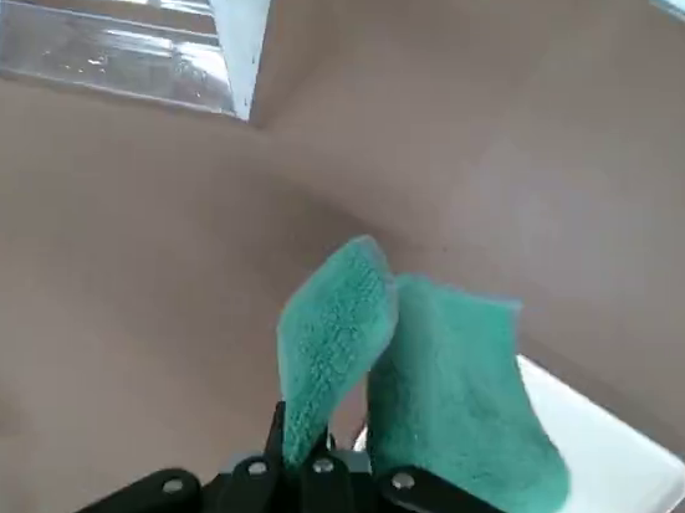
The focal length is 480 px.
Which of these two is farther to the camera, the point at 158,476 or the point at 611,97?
the point at 611,97

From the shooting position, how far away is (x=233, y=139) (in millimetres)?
548

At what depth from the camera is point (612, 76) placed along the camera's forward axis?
1.568 ft

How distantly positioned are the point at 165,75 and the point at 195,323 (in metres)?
0.30

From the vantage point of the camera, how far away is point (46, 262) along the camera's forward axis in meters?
0.61

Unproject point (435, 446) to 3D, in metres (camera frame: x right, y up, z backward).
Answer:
(0.030, -0.062, -0.156)

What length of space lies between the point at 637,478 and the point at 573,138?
367mm

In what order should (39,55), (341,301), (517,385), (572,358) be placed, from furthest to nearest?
(39,55) → (572,358) → (517,385) → (341,301)

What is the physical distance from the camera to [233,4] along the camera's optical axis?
1.433ft

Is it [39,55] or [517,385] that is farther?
[39,55]

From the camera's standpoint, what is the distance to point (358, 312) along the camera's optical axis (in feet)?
0.50

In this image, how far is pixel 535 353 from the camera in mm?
522

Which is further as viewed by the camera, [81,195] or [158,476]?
[81,195]

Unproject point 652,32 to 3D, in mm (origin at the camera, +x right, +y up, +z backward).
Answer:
(299, 217, -468)

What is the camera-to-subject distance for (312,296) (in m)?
0.16

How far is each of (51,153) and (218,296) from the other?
0.28 meters

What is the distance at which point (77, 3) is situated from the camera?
558 millimetres

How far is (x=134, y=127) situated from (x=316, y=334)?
515mm

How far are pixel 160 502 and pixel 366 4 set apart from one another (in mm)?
524

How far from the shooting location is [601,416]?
0.52 metres

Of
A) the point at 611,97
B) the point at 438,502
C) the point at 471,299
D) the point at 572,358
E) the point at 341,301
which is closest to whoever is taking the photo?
the point at 438,502

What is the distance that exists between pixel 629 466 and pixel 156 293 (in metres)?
0.57

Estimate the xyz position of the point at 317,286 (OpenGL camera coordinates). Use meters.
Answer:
(-0.008, -0.010, -0.162)
